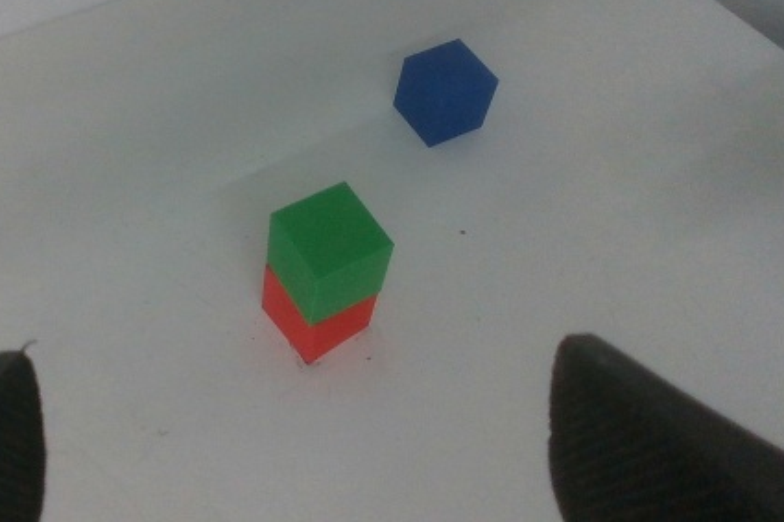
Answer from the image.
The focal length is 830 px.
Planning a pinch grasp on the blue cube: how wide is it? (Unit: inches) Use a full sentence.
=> Width-wise, the blue cube comes in at 2.7 in.
